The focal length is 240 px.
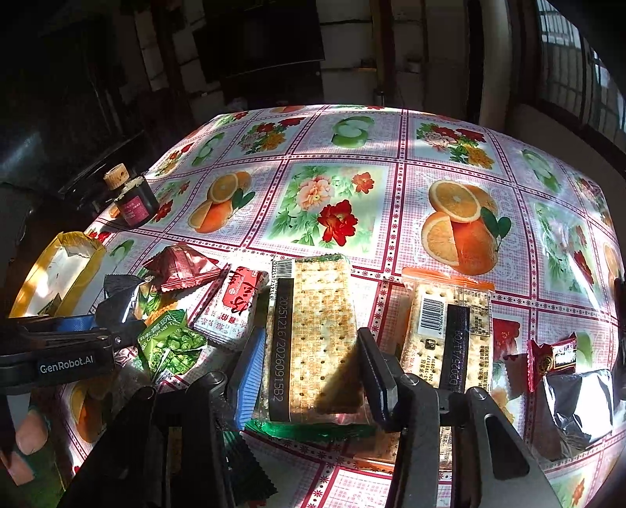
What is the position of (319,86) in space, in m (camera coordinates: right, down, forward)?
(0.094, -1.656, 1.711)

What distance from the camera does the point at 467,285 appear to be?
132 millimetres

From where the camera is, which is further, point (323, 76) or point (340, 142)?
point (323, 76)

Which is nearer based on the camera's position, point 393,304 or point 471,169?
point 393,304

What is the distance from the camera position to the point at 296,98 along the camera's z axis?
6.086ft

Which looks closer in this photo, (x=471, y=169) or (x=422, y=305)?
(x=422, y=305)

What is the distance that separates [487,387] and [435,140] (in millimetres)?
249

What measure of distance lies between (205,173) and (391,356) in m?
0.322

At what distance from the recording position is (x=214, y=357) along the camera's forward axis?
0.141 metres

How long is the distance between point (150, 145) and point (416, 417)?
156.6 centimetres

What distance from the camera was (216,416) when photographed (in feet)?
0.201

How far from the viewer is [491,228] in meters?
0.152

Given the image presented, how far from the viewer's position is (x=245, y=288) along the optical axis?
15.0cm

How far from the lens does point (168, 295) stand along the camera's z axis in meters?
0.183

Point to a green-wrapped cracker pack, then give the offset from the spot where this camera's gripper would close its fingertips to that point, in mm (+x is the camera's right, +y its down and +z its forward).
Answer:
(317, 332), offset (3, -7, -18)

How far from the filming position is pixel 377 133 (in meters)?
0.239

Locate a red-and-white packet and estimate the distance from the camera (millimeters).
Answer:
[235,309], 142 millimeters

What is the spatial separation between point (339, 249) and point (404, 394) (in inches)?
5.10

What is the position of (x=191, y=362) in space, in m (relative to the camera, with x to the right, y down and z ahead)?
(-0.075, 0.058, 0.131)

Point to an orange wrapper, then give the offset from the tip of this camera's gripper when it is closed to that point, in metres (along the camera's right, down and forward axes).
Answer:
[450,332], offset (0.076, -0.002, -0.017)

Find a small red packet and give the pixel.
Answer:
[552,358]
